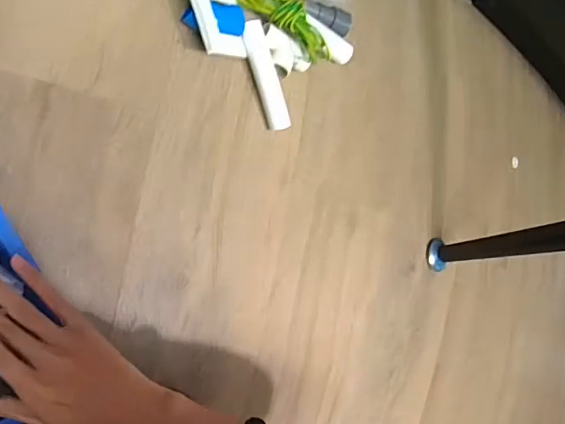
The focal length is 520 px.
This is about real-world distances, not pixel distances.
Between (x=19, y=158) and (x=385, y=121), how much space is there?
49.1cm

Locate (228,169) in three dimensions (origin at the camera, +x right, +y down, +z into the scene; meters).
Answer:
(-0.057, -0.046, 0.567)

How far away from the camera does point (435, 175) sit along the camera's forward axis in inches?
31.10

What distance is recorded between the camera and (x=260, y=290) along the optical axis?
1.927 ft

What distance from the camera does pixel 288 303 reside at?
2.010ft

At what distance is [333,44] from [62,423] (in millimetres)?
533

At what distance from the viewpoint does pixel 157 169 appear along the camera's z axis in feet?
1.704

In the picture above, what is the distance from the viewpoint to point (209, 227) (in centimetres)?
55.0

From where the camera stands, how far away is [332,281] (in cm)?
65.5

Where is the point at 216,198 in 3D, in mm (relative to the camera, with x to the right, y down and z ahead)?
(-71, -14, 558)

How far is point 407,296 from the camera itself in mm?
740

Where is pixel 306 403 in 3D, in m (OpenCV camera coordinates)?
(0.039, 0.232, 0.622)

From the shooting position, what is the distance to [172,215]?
52.6 centimetres

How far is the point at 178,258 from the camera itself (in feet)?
1.729
